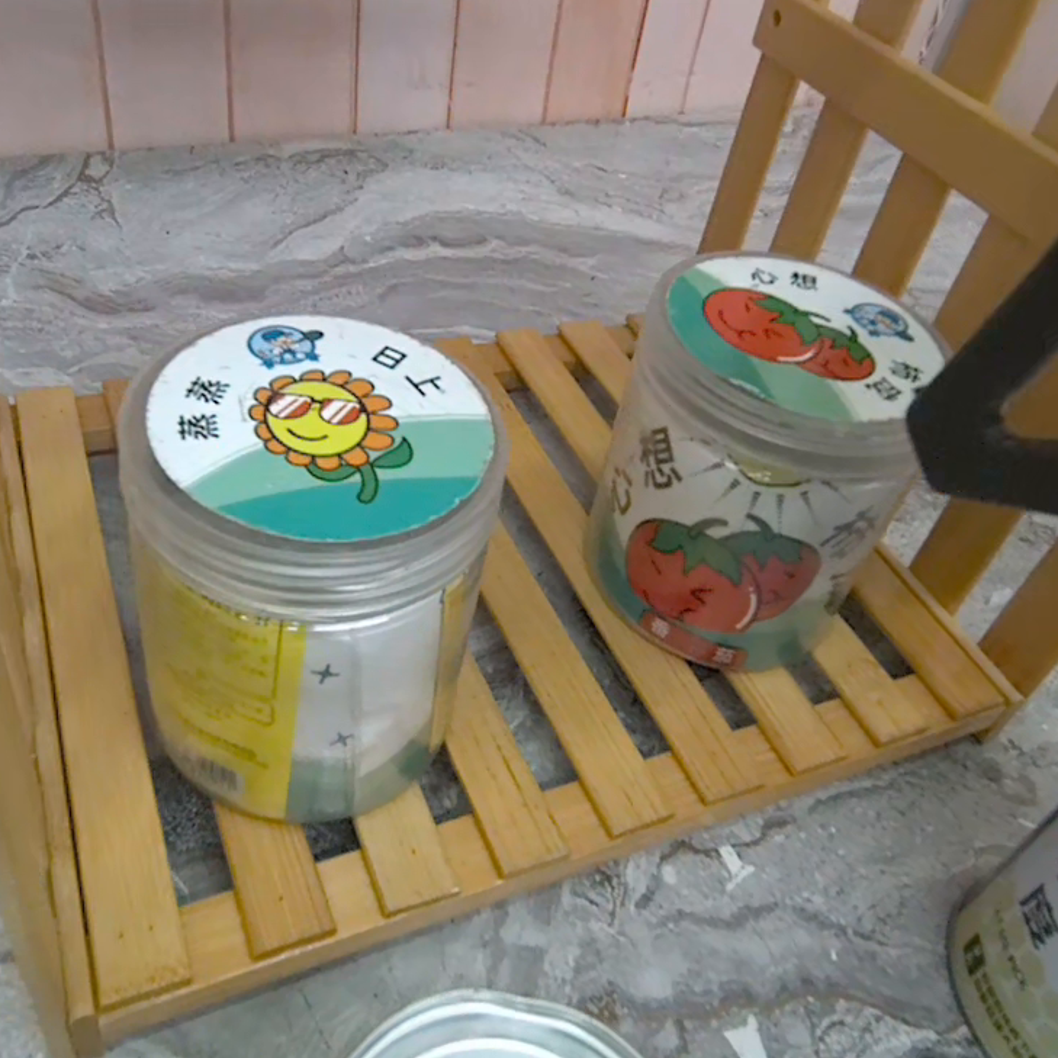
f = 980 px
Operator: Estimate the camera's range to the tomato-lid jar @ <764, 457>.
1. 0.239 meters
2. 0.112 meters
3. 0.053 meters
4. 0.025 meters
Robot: 1. 0.239 meters
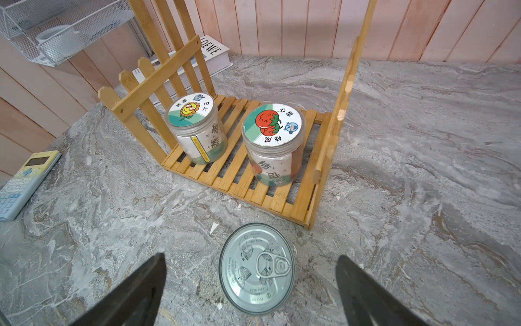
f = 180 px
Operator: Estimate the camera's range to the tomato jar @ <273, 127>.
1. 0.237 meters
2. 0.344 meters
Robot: 1. 0.237 meters
